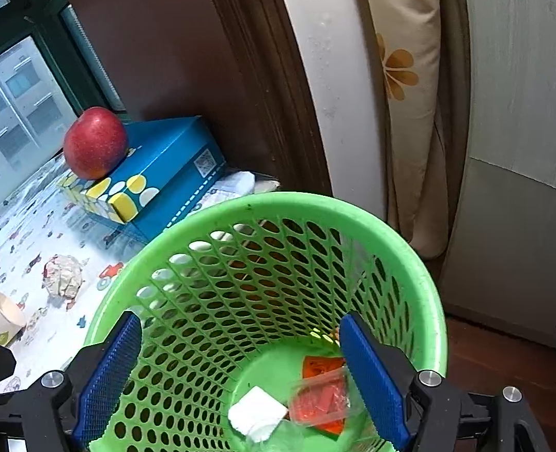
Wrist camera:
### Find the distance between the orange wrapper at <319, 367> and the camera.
I'd say 38 centimetres.

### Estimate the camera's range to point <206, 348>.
35 centimetres, roughly.

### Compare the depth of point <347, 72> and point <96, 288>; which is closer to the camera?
Looks like point <96, 288>.

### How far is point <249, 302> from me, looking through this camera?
It's about 37 centimetres away.

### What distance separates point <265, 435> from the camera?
Its depth is about 34 centimetres.

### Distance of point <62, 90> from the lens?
The camera is 74 centimetres from point <62, 90>.

